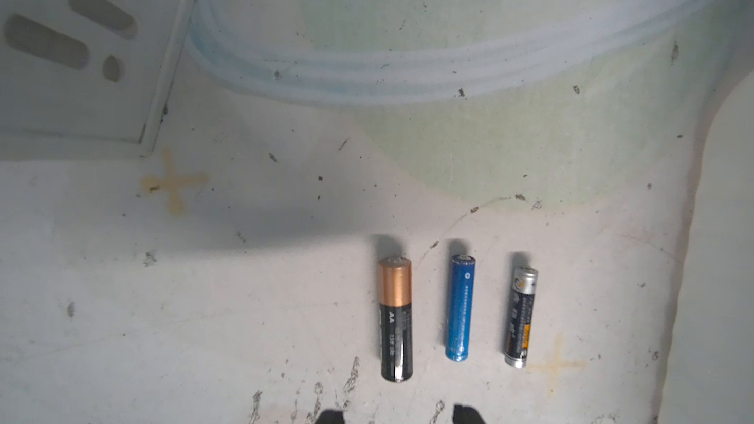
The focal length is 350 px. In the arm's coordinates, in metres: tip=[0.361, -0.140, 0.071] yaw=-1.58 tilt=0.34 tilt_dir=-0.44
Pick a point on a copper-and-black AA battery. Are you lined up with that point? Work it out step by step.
Copper-and-black AA battery: at (393, 267)
Going straight down, the gripper lands at: (382, 324)
Offset right in the picture ≈ 0.004 m
Offset up in the picture ≈ 0.023 m
Picture right, in the arm's axes = (cos(yaw), sin(yaw)) = (cos(-1.58), sin(-1.58)) = (-0.009, -1.000)
Picture up, in the arm's axes = (-sin(yaw), cos(yaw)) = (1.000, -0.009)
Move = offset right × picture right + offset up × picture up = 0.004 × (-0.009, -1.000) + 0.023 × (1.000, -0.009) = (0.023, -0.004) m
New position = tip + move = (0.361, -0.140) + (0.023, -0.004) = (0.384, -0.144) m
Distance to move = √(0.023² + (-0.004)²) = 0.023 m
Lined up (within 0.02 m)? 0.023 ≥ 0.02, so no
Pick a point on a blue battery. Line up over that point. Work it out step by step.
Blue battery: at (461, 263)
Going straight down, the gripper lands at: (382, 324)
Offset right in the picture ≈ 0.034 m
Offset up in the picture ≈ 0.022 m
Picture right, in the arm's axes = (cos(yaw), sin(yaw)) = (cos(-1.58), sin(-1.58)) = (-0.009, -1.000)
Picture up, in the arm's axes = (-sin(yaw), cos(yaw)) = (1.000, -0.009)
Move = offset right × picture right + offset up × picture up = 0.034 × (-0.009, -1.000) + 0.022 × (1.000, -0.009) = (0.022, -0.034) m
New position = tip + move = (0.361, -0.140) + (0.022, -0.034) = (0.383, -0.174) m
Distance to move = √(0.022² + (-0.034)²) = 0.040 m
Already lined up (within 0.02 m)? 0.040 ≥ 0.02, so no
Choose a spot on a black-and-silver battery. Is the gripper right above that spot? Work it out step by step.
Black-and-silver battery: at (527, 276)
Going straight down, the gripper lands at: (382, 324)
Offset right in the picture ≈ 0.063 m
Offset up in the picture ≈ 0.016 m
Picture right, in the arm's axes = (cos(yaw), sin(yaw)) = (cos(-1.58), sin(-1.58)) = (-0.009, -1.000)
Picture up, in the arm's axes = (-sin(yaw), cos(yaw)) = (1.000, -0.009)
Move = offset right × picture right + offset up × picture up = 0.063 × (-0.009, -1.000) + 0.016 × (1.000, -0.009) = (0.015, -0.063) m
New position = tip + move = (0.361, -0.140) + (0.015, -0.063) = (0.376, -0.203) m
Distance to move = √(0.015² + (-0.063)²) = 0.065 m
Lined up (within 0.02 m)? 0.065 ≥ 0.02, so no
